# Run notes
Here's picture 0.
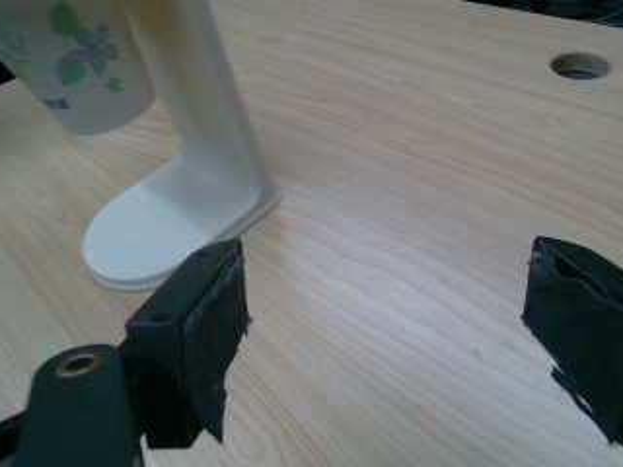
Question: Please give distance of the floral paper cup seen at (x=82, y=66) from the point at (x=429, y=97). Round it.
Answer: ~27 centimeters.

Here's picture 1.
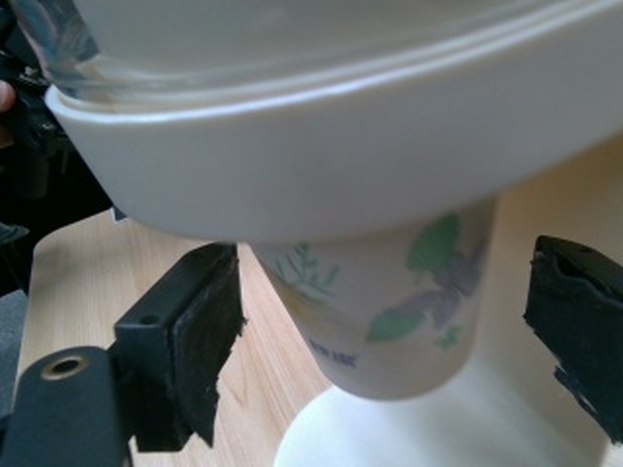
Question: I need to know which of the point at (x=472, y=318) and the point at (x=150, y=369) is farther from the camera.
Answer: The point at (x=472, y=318).

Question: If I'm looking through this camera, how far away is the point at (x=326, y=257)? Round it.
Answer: ~8 centimeters.

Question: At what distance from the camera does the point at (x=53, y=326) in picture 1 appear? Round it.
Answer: ~33 centimeters.

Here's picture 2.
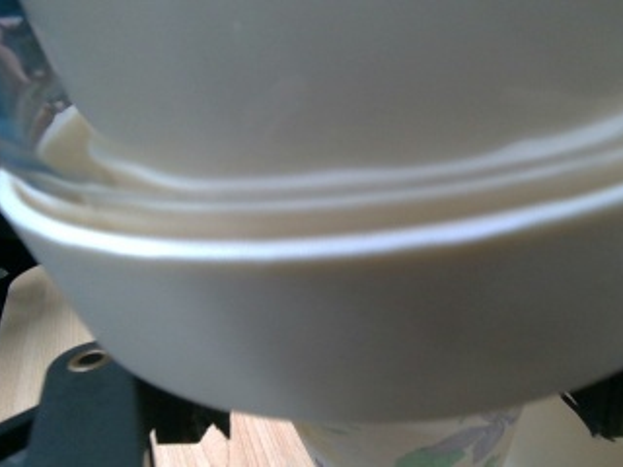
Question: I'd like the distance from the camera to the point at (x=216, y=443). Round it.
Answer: ~23 centimeters.

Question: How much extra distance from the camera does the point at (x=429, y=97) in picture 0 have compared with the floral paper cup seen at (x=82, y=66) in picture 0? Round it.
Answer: ~16 centimeters.

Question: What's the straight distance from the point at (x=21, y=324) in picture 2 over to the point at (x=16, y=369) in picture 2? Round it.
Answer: ~6 centimeters.

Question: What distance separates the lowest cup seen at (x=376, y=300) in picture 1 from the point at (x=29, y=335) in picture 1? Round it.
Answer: ~34 centimeters.

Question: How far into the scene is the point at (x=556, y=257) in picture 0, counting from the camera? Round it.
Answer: ~9 centimeters.

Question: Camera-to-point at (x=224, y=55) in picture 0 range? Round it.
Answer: ~24 centimeters.

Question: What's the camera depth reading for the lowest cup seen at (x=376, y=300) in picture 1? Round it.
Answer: ~9 centimeters.

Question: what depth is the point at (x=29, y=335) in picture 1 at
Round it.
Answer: ~33 centimeters.

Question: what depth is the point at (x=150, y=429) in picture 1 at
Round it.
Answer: ~7 centimeters.

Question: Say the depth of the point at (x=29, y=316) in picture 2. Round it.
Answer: ~36 centimeters.

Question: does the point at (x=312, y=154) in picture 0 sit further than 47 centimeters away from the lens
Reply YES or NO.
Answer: NO.

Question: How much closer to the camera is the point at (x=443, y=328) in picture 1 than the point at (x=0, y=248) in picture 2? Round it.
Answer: 30 centimeters.

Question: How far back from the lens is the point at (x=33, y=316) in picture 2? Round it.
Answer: ~36 centimeters.

